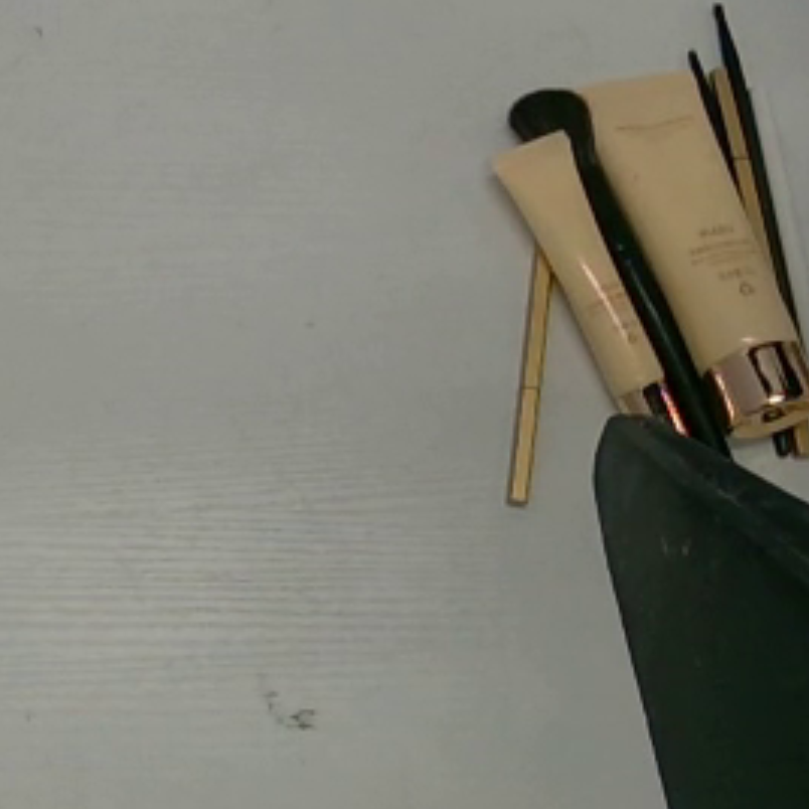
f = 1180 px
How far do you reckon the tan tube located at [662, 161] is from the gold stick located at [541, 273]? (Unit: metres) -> 0.059 m
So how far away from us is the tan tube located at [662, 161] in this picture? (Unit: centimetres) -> 41.8 cm
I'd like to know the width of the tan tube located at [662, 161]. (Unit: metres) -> 0.035 m
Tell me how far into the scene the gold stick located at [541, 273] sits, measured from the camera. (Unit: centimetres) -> 41.5 cm
